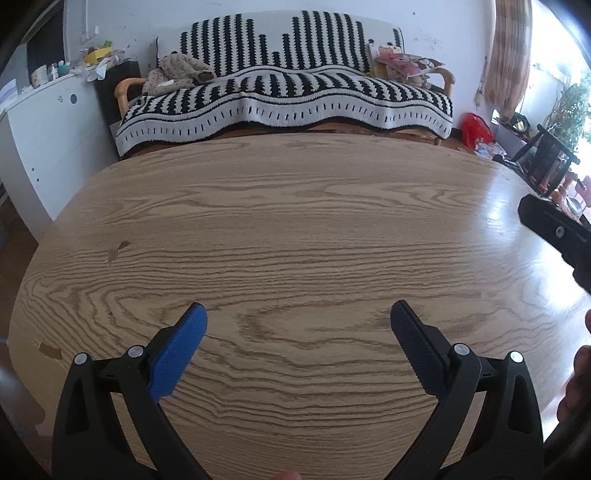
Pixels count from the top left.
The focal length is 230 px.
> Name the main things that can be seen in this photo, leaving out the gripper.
wooden table, sofa, white cabinet, curtain
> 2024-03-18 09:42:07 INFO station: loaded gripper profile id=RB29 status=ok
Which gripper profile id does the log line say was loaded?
The loaded gripper profile id was RB29.
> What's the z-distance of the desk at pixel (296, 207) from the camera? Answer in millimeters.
The camera is 271 millimeters from the desk at pixel (296, 207).
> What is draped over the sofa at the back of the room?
a black and white patterned cover
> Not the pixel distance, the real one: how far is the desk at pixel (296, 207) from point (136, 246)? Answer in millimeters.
About 205 millimeters apart.
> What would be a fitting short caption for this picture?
Gripper over an empty wooden table
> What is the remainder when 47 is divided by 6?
5
